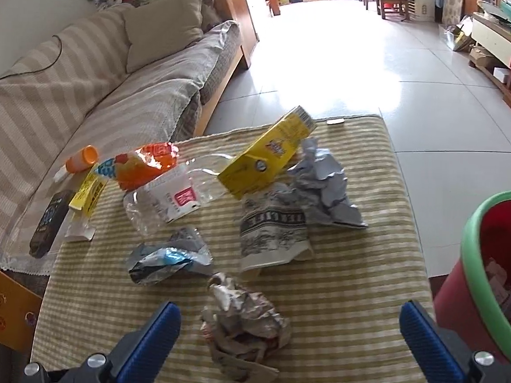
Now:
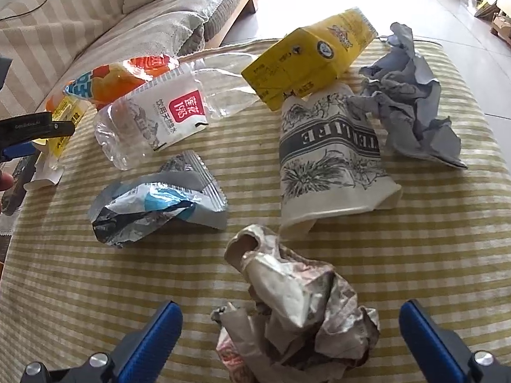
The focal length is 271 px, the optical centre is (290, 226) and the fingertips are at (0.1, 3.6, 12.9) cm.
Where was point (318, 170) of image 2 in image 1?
[256, 242]
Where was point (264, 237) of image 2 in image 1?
[224, 278]
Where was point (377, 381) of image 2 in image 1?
[298, 363]
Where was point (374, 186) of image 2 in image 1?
[292, 247]
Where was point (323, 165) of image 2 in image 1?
[258, 239]
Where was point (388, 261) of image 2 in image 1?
[307, 291]
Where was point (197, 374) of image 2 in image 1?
[194, 360]
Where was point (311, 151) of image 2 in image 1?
[253, 230]
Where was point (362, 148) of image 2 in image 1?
[290, 223]
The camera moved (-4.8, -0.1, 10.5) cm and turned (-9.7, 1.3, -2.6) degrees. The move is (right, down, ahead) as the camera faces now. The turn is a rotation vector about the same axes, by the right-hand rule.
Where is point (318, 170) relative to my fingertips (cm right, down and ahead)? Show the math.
Match in image 1: (256, 242)
Lens distortion: small
Corrected for the turn = (256, 242) rotated by (9.7, -1.3, 2.6) degrees = (250, 194)
Shift in x = 250 - 318 = -68 px
Pixels from centre = 250 - 290 = -40 px
Depth = (focal length · move right - pixels from centre · move ahead) / shift = (271 · (-4.8) - (-40) · 10.5) / (-68) = (-1300.8 - (-420)) / (-68) = -880.8 / (-68) = 13.0 cm
Right of the camera = (x - centre x) · depth / focal length = (318 - 290) · 13.0 / 271 = 1.3 cm
Down from the camera = (y - centre y) · depth / focal length = (170 - 226) · 13.0 / 271 = -2.7 cm
From the fingertips = (right, down, depth) - fingertips = (1.3, -2.7, 13.0) - (0.1, 3.6, 12.9) = (1.2, -6.3, 0.1) cm
Would the fingertips close on that exact spot? no
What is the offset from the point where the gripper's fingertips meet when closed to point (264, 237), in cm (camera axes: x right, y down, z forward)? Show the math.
Match in image 1: (224, 278)
Lens distortion: too large to triangulate
Depth by eye ≈ 11.1 cm
Right of the camera = (x - centre x) · depth / focal length = (264 - 290) · 11.1 / 271 = -1.1 cm
Down from the camera = (y - centre y) · depth / focal length = (237 - 226) · 11.1 / 271 = 0.5 cm
From the fingertips = (right, down, depth) - fingertips = (-1.1, 0.5, 11.1) - (0.1, 3.6, 12.9) = (-1.2, -3.1, -1.8) cm
Would the fingertips close on that exact spot? no
